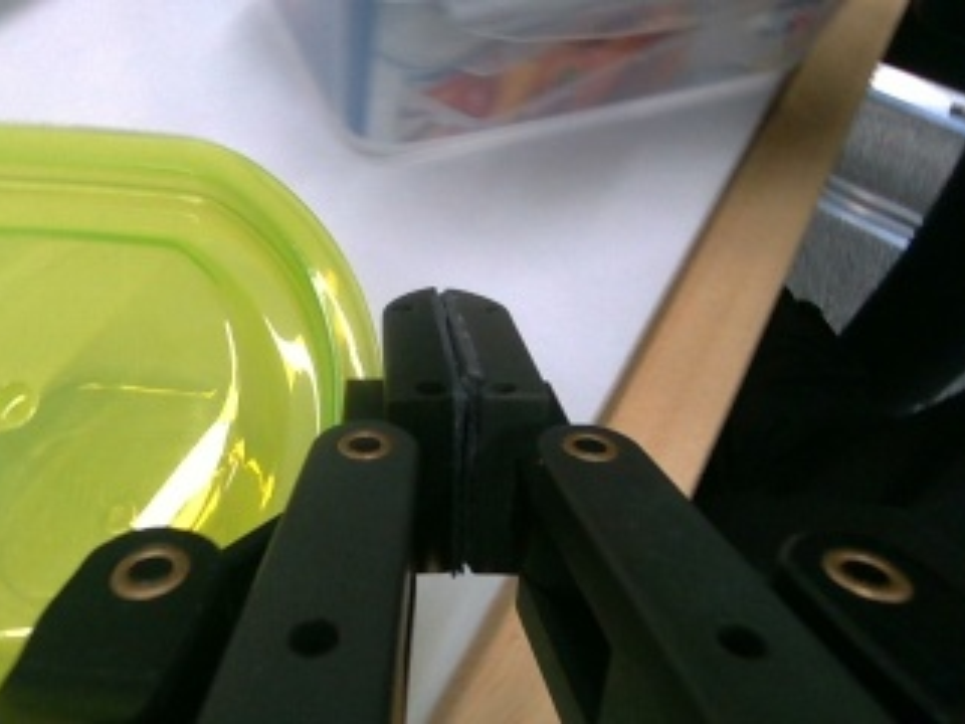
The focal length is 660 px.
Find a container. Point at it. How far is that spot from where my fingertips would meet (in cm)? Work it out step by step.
Where the fingertips would meet: pixel (453, 374), depth: about 11.2 cm
Container: pixel (435, 67), depth: about 17.6 cm
Forward = object depth - fingertip depth = 17.6 - 11.2 = 6.4 cm
Right of the fingertips: about 0.1 cm
Down from the fingertips: about -8.1 cm
Straight-line distance = sqrt(forward^2 + right^2 + down^2) = sqrt(6.4^2 + 0.1^2 + (-8.1)^2) = 10.3 cm
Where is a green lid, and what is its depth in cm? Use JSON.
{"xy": [64, 324], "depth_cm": 16.1}
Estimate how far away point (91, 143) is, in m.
0.179
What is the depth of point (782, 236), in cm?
21.1
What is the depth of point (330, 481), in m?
0.072
